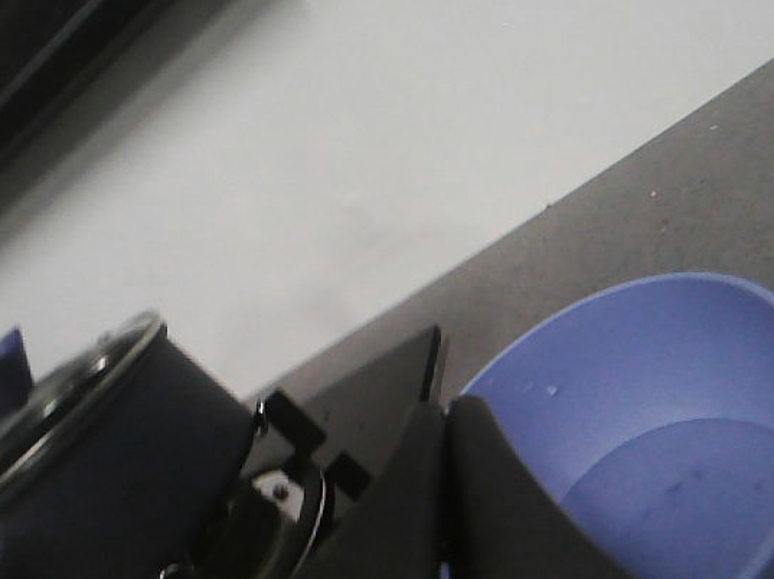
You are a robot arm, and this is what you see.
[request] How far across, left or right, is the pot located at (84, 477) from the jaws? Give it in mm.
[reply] 166 to the left
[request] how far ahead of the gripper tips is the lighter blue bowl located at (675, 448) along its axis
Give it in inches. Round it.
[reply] 5
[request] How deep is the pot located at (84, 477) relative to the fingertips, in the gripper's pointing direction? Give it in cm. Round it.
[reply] 17
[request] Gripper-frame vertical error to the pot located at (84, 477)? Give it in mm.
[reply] 137 down
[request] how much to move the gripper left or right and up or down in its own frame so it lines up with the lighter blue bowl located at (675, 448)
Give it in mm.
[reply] 86 to the right, 90 down
